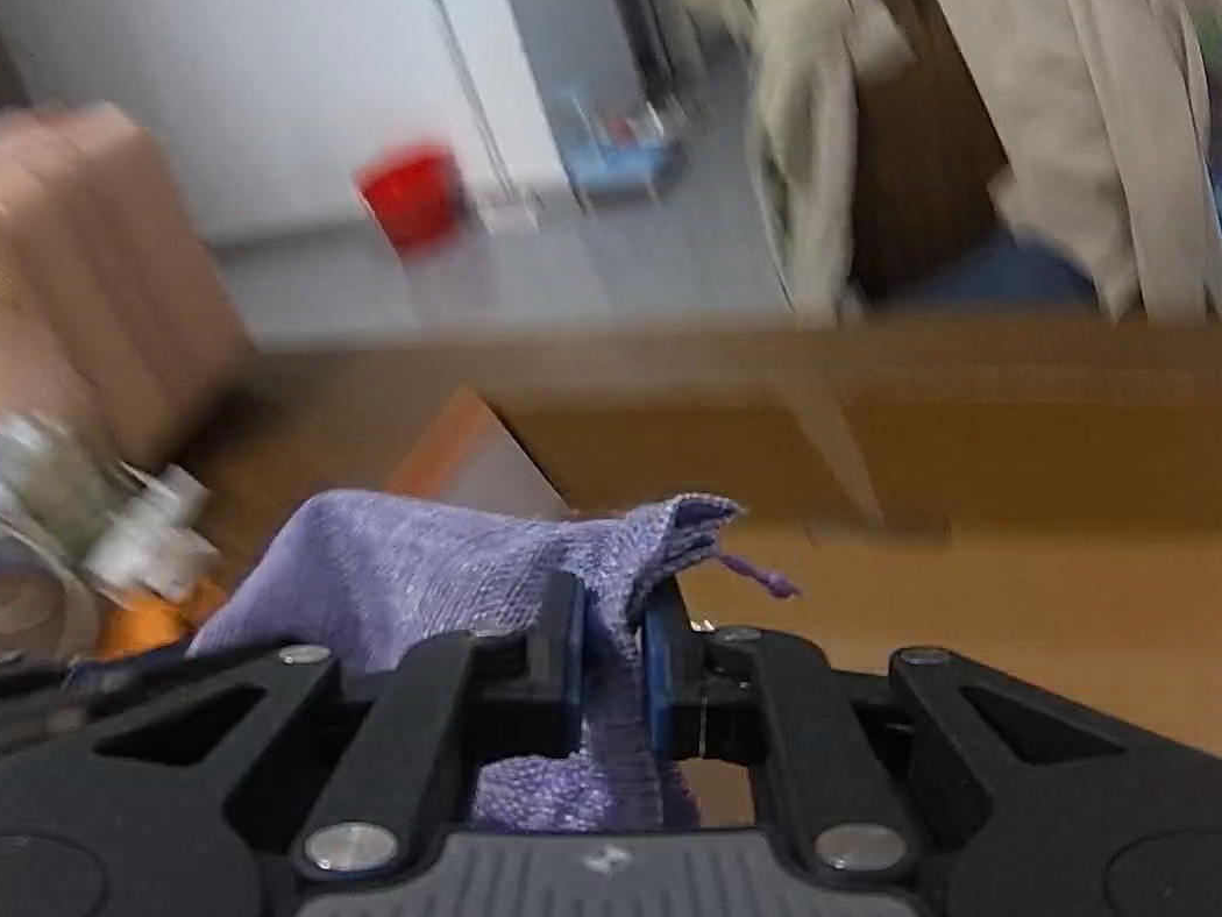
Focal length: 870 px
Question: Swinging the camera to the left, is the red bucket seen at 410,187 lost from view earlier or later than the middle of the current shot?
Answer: later

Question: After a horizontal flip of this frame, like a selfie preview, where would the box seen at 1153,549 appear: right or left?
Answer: left

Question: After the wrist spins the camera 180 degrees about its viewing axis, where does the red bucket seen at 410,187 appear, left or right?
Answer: right

